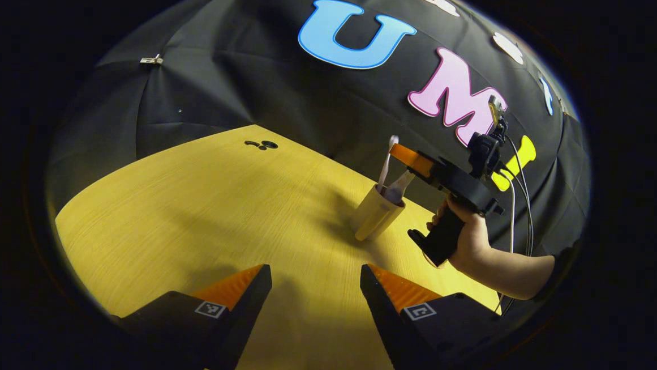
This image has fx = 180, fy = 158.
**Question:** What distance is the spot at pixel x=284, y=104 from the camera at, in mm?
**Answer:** Roughly 523 millimetres.

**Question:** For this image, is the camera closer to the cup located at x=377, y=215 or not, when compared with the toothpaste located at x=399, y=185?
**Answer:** Yes.

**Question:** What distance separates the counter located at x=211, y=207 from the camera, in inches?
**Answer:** Roughly 8.5 inches.

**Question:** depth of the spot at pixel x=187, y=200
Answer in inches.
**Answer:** Roughly 7.8 inches.

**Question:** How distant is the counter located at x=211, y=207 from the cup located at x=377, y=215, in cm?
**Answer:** Roughly 24.9 centimetres.

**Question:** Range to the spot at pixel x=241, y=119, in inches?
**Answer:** Roughly 22.0 inches.

